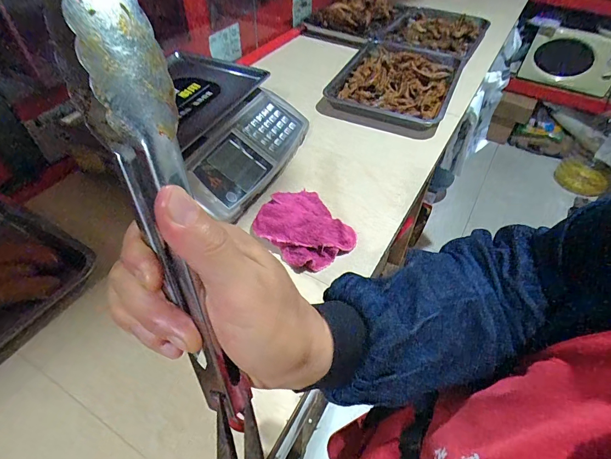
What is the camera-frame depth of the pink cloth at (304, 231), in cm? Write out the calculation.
Edge pixels: (270, 199), (333, 261)
Real size across the line of sight ≈ 14.6 cm
Apparent size = √((333 - 270)² + (261 - 199)²) = 88 px
Focal length ≈ 360 px
Depth = focal length · real size / apparent size = 360 · 14.6 / 88 = 59.7 cm
